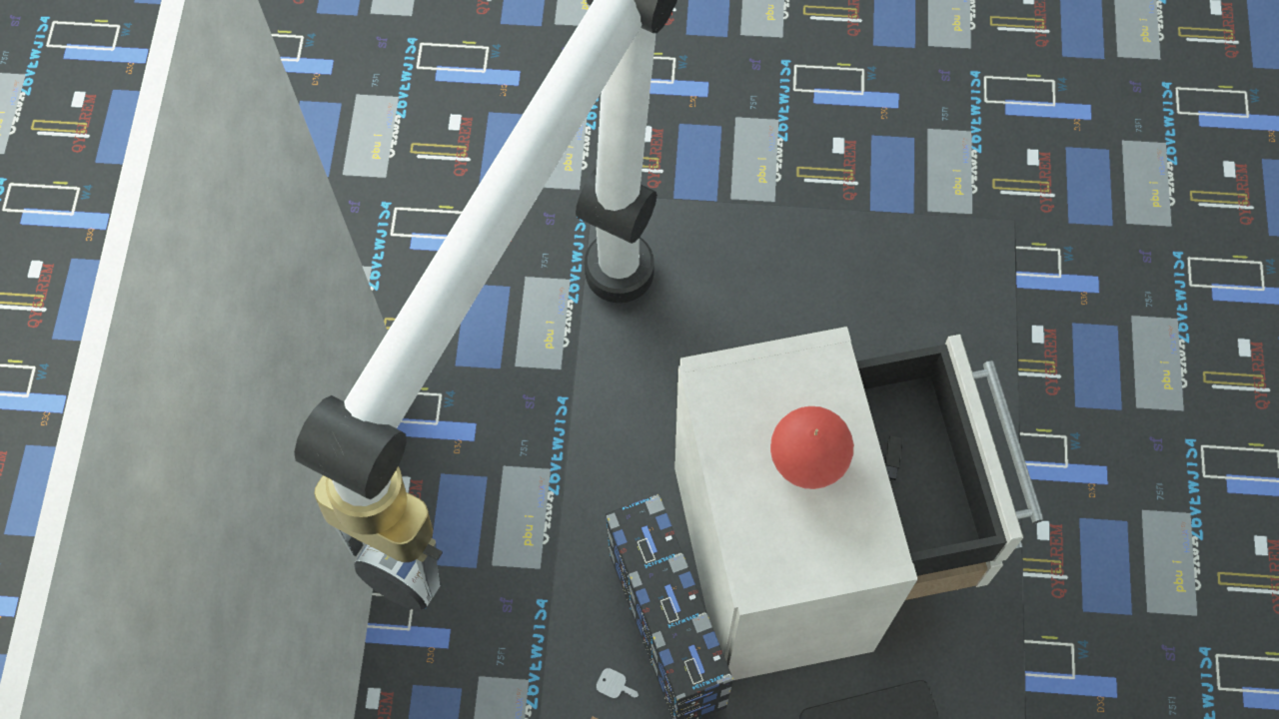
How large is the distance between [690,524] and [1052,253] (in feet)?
3.875

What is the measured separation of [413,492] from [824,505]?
3.806 feet

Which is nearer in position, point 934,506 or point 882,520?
point 882,520

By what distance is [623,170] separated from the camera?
1.611 meters

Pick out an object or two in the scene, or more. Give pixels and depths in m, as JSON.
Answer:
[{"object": "can", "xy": [393, 578], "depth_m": 1.516}]

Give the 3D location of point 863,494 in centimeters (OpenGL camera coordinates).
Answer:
(20.8, -12.6, -143.1)

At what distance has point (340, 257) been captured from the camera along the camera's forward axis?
203.6cm

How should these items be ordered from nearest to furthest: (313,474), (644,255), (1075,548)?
(644,255)
(313,474)
(1075,548)

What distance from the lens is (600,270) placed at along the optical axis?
5.984 ft

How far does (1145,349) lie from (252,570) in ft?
5.022

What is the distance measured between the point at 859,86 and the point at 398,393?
1.663m

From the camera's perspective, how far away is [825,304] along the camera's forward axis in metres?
1.843

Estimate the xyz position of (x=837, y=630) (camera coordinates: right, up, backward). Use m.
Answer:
(0.198, -0.271, -1.538)

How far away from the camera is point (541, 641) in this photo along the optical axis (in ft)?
7.743

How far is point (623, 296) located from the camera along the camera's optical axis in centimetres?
182.4

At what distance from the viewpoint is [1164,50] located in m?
2.768

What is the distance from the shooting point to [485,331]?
2.564 metres

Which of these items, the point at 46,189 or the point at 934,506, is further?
the point at 46,189
